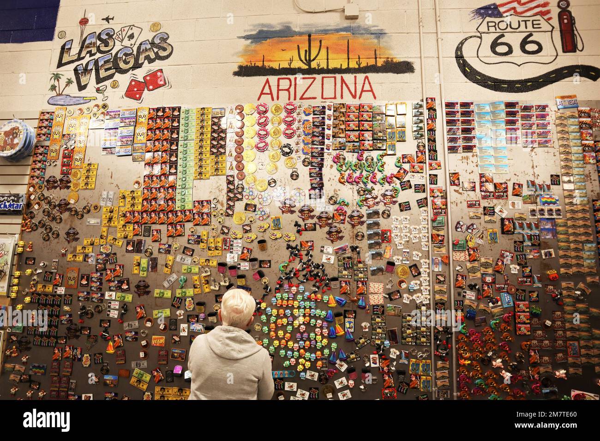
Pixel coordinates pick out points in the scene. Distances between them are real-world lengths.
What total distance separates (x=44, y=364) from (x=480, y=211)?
15.0 feet

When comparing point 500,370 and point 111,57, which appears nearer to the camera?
point 500,370

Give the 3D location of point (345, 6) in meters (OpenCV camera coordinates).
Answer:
(0.48, -2.27, 3.82)

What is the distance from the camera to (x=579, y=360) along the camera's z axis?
3256 mm

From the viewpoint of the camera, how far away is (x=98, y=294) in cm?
368

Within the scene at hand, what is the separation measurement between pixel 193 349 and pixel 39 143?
337 centimetres

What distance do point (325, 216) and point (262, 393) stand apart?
186 cm

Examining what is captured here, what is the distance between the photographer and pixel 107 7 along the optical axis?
13.7ft

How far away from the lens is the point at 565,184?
346cm

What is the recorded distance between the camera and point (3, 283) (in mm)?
3775

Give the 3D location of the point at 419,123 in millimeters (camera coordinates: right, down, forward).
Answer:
(1204, -976, 3645)

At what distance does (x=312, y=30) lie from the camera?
386cm

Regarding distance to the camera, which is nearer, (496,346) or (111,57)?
(496,346)

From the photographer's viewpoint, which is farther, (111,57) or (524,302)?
(111,57)

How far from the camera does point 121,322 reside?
11.9 feet

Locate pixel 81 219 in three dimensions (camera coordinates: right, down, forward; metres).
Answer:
(-2.30, -0.01, 3.81)

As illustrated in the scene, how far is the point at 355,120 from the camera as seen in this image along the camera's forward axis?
145 inches

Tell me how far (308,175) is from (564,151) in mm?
2493

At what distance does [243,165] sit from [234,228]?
0.65 metres

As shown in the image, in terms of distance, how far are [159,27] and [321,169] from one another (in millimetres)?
2468
